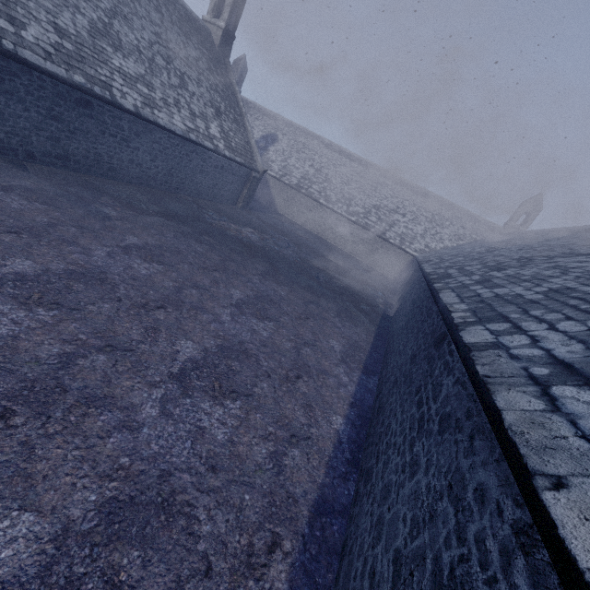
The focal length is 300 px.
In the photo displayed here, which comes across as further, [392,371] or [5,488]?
[392,371]

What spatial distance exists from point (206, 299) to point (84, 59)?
978 centimetres

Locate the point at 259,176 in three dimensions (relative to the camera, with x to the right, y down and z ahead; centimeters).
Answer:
(-256, -856, 2131)

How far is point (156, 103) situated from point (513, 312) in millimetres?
15203

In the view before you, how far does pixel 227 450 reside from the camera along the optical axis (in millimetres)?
4137

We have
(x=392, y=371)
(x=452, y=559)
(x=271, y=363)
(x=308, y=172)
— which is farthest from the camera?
(x=308, y=172)

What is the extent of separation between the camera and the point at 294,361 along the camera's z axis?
6.99 m

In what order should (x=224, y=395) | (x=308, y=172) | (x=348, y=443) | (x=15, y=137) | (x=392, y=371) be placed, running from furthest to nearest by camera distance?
(x=308, y=172) > (x=15, y=137) > (x=392, y=371) > (x=348, y=443) > (x=224, y=395)

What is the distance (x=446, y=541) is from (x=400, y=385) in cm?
378

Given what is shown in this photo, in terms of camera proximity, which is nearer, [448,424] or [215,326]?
[448,424]

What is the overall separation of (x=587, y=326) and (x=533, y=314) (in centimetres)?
79

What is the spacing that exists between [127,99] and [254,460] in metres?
13.6

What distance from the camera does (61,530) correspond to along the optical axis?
2654 millimetres

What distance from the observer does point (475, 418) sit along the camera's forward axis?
274 centimetres

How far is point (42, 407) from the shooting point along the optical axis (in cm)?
346

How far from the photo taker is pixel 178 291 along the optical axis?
721 cm

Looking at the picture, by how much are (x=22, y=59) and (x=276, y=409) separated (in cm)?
1161

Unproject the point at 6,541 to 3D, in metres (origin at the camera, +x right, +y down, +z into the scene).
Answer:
(-2.39, 2.04, 2.45)

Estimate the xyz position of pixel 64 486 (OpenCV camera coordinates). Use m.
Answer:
(-2.30, 1.90, 2.93)

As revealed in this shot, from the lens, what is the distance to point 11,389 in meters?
3.47

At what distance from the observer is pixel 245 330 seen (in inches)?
282

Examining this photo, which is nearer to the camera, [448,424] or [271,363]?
[448,424]

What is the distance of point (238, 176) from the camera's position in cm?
1978
